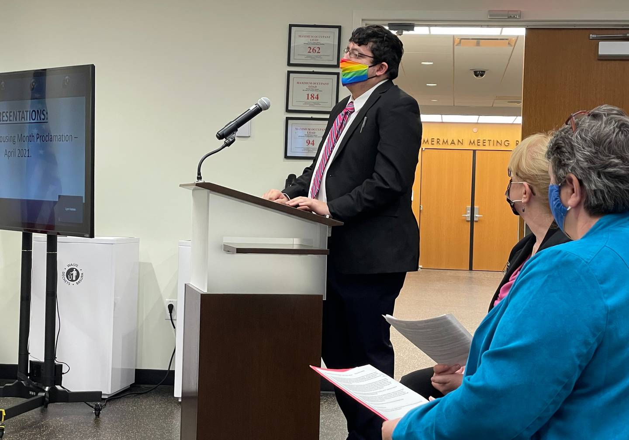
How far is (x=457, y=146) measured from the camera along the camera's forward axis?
12.2 meters

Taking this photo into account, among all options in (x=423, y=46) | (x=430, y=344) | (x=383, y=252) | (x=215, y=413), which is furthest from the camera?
(x=423, y=46)

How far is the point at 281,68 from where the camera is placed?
3.64m

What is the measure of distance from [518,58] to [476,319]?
3.07 meters

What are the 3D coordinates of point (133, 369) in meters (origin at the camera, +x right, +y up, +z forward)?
(-1.06, -0.87, 3.63)

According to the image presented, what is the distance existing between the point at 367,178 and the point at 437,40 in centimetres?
460

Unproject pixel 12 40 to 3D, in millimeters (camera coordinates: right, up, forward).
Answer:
(-1818, 1077, 3748)

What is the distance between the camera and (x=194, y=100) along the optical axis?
369 cm

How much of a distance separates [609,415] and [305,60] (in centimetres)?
304

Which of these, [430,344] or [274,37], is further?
[274,37]

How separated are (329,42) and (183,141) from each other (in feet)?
3.38

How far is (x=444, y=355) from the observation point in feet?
4.94

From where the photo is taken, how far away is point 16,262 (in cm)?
377

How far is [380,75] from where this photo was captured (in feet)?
7.48

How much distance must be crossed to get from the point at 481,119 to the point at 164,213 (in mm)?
9351

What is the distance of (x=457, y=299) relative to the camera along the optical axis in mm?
7535

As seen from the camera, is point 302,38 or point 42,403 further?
point 302,38

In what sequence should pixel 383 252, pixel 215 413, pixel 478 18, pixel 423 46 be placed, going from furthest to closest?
pixel 423 46 → pixel 478 18 → pixel 383 252 → pixel 215 413

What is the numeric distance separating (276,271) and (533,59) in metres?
2.61

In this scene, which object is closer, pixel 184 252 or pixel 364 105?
pixel 364 105

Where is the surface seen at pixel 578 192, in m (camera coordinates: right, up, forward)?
(0.40, 0.04, 0.94)

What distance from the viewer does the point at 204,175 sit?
3.68 m

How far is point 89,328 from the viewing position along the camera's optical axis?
3.39m
